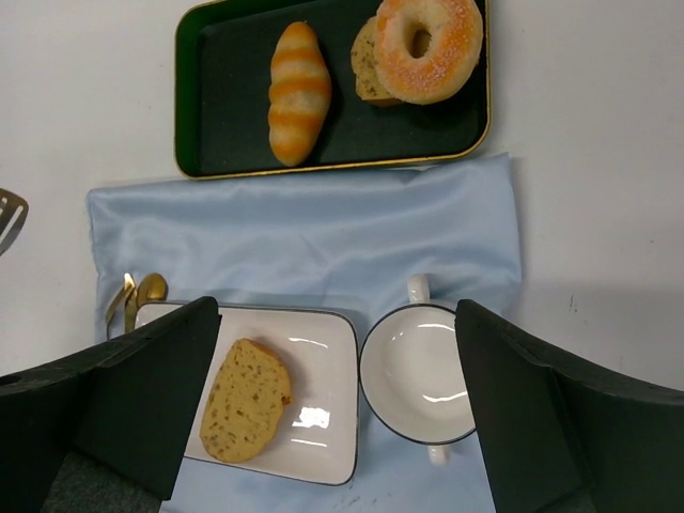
Estimate how far the doughnut seen at [419, 79] lies from the orange croissant seen at [300, 91] in the physical scene.
1. 2.4 cm
2. 11.2 cm
3. 5.2 cm
4. 1.1 cm
Answer: 2
From this photo, how wide is the orange croissant seen at [300, 91]?
1. 5.6 cm
2. 2.1 cm
3. 3.4 cm
4. 1.3 cm
Answer: 1
Estimate depth: the cup seen at [412, 374].
1. 35.3 cm
2. 58.0 cm
Answer: 1
Whats the length of the orange croissant seen at [300, 91]
1. 2.0 cm
2. 12.9 cm
3. 3.7 cm
4. 6.9 cm
Answer: 2
